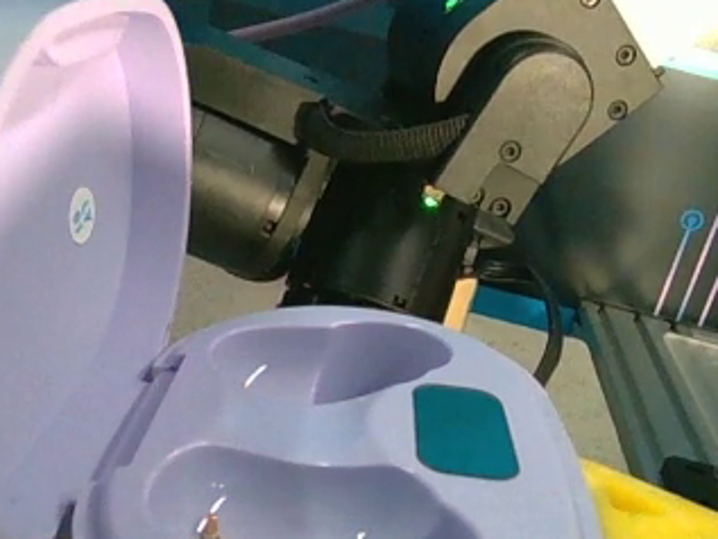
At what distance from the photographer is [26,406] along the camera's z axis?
0.064 metres

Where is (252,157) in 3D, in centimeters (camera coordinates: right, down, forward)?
(-3.2, -3.4, 26.6)

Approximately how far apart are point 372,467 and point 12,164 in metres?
0.035

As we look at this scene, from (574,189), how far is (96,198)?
0.641m

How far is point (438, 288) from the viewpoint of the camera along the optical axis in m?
0.290

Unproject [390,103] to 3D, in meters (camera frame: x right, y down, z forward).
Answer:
(0.011, -0.058, 0.301)

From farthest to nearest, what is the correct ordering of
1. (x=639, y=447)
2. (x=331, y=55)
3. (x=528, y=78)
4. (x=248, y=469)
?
(x=331, y=55) > (x=639, y=447) > (x=528, y=78) > (x=248, y=469)

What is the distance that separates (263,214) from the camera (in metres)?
0.268

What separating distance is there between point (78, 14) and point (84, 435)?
33mm

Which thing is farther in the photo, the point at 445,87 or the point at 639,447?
the point at 639,447

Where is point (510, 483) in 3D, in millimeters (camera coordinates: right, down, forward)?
(12, 16, 69)

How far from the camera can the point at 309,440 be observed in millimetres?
71

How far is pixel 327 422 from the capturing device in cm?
7.5

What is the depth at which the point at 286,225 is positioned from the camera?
0.272 meters

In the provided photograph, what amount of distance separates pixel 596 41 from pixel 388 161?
72 millimetres

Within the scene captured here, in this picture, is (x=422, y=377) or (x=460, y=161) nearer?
(x=422, y=377)

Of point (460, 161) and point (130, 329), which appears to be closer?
point (130, 329)

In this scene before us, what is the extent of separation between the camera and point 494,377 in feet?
0.280

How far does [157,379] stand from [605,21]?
0.711ft

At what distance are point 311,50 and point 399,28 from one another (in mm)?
384

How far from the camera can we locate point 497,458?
7.2 centimetres

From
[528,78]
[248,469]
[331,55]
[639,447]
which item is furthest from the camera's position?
[331,55]

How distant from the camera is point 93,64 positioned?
7.7 centimetres
